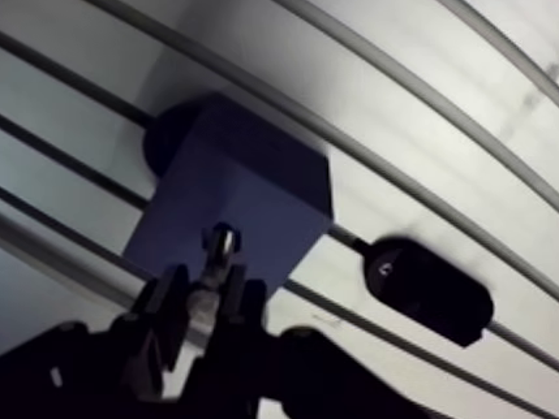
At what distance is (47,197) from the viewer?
302mm

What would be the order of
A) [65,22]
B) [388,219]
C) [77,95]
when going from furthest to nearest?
[388,219] → [77,95] → [65,22]

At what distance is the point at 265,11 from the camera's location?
24.3 centimetres

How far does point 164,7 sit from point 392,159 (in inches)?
5.97

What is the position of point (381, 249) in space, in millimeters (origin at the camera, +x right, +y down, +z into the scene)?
(62, 24, 302)

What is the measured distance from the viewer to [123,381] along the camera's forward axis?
0.106 m

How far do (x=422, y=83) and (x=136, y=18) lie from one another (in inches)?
6.39

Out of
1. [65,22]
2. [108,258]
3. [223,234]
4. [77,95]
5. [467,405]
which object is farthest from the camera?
[467,405]

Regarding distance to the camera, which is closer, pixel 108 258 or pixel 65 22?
pixel 65 22

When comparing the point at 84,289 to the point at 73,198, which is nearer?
the point at 73,198

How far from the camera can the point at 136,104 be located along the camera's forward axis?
271mm

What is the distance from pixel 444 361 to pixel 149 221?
25.9 centimetres

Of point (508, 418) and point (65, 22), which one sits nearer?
point (65, 22)

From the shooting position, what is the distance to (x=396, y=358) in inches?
13.88

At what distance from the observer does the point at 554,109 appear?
256 mm

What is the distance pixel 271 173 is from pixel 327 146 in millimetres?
67

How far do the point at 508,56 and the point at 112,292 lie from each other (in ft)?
0.985

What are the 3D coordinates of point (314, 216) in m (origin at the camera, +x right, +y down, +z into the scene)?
(0.015, 0.003, 0.220)

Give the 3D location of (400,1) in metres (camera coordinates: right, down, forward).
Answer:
(0.061, -0.108, 0.237)

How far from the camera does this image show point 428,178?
0.928 feet

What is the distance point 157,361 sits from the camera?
134 mm

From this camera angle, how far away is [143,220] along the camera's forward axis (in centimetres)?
22.4
